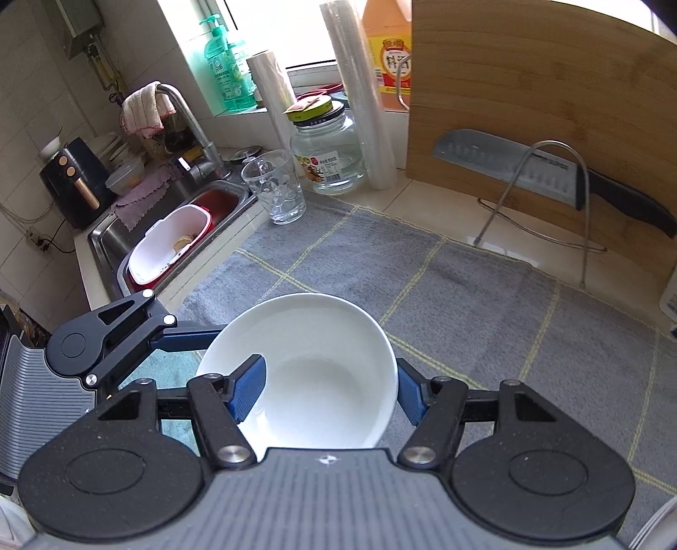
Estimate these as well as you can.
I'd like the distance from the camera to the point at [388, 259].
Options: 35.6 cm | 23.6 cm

35.6 cm

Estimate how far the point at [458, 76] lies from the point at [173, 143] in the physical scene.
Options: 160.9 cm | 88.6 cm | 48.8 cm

88.6 cm

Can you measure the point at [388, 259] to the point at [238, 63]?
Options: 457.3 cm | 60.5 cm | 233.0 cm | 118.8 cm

60.5 cm

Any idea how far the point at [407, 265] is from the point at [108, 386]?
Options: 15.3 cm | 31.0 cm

31.0 cm

